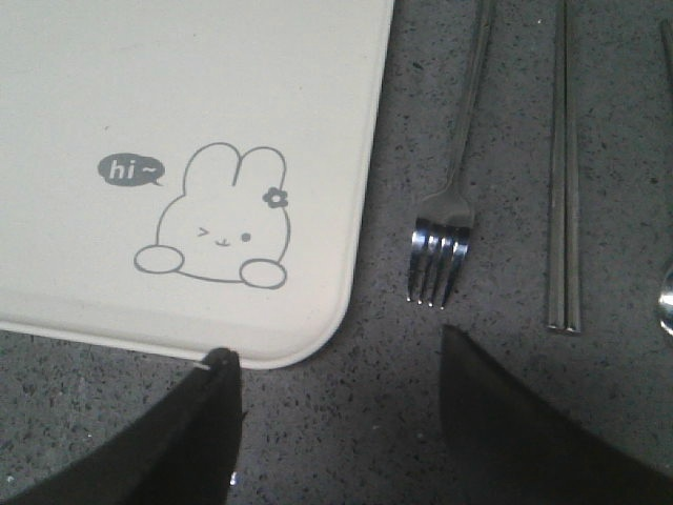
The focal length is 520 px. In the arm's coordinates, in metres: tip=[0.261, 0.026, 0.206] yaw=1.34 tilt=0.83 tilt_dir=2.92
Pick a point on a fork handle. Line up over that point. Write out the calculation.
Fork handle: at (482, 34)
Where the gripper would land: (348, 434)
Gap right in the picture ≈ 0.076 m
Gap up in the picture ≈ 0.201 m
Picture right, in the arm's axes = (cos(yaw), sin(yaw)) = (cos(1.34), sin(1.34)) = (0.229, 0.973)
Picture up, in the arm's axes = (-sin(yaw), cos(yaw)) = (-0.973, 0.229)
Move = gap right * picture right + gap up * picture up = 0.076 * (0.229, 0.973) + 0.201 * (-0.973, 0.229) = (-0.178, 0.120) m
Goal = tip + move = (0.261, 0.026) + (-0.178, 0.120) = (0.083, 0.146) m
Length of the move = sqrt((-0.178)^2 + 0.120^2) = 0.215 m
Already lined up (within 0.02 m)? 0.215 >= 0.02, so no
